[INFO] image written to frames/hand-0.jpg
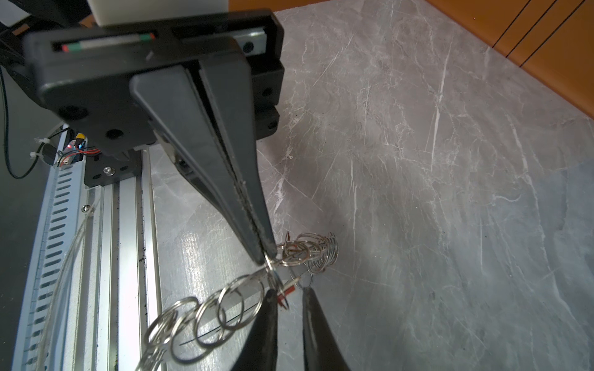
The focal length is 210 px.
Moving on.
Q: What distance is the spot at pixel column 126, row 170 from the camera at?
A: 29.2 centimeters.
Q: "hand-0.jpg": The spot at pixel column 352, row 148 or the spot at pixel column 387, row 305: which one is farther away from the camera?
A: The spot at pixel column 352, row 148.
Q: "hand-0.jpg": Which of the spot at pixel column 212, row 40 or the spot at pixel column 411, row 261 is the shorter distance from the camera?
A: The spot at pixel column 212, row 40.
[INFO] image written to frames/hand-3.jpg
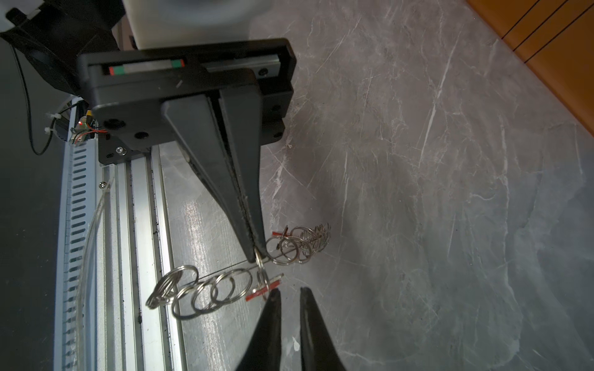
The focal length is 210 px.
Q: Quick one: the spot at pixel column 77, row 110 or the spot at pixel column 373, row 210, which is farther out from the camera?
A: The spot at pixel column 77, row 110.
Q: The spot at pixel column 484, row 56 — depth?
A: 42.5 centimeters.
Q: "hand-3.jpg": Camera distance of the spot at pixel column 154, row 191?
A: 30.8 centimeters.
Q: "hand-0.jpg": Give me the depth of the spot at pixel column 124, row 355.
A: 20.5 centimeters.
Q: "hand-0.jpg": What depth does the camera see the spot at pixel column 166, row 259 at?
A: 24.6 centimeters.
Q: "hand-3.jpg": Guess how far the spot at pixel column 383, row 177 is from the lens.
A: 32.1 centimeters.
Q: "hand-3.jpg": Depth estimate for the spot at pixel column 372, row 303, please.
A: 26.0 centimeters.
